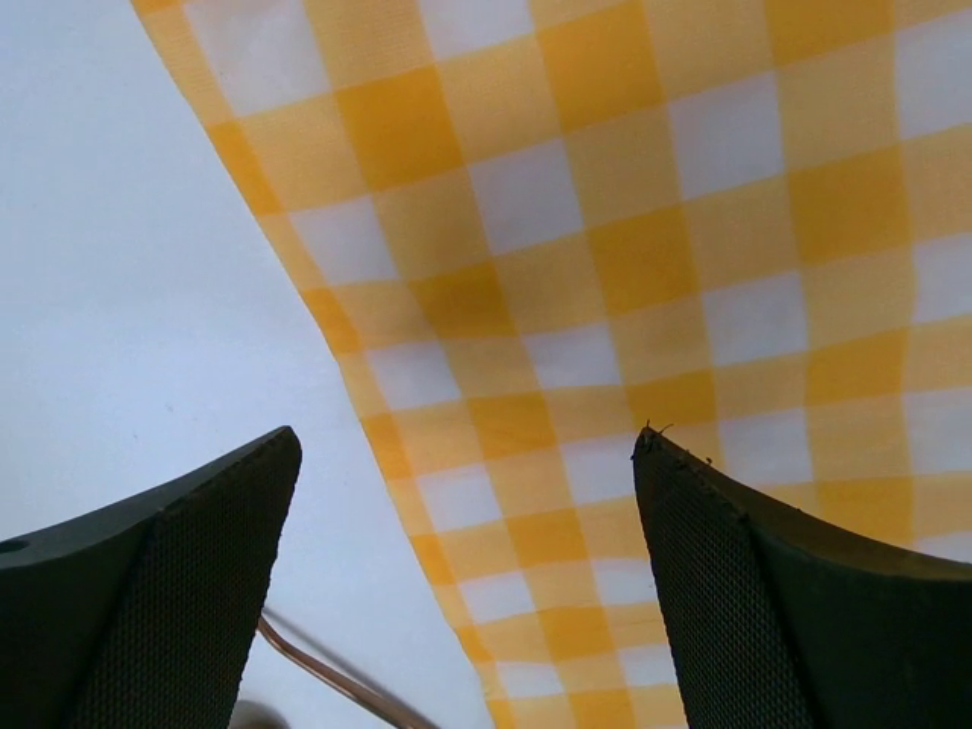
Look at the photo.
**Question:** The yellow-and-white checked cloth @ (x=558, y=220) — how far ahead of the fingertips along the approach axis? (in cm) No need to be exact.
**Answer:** Approximately 6cm.

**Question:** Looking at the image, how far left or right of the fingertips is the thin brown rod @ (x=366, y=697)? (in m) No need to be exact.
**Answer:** Left by 0.05m.

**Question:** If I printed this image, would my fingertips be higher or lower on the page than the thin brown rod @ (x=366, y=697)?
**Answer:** Higher.

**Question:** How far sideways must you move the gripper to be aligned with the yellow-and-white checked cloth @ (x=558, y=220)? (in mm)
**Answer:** Right by 26mm.

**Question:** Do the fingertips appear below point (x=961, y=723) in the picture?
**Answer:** No.

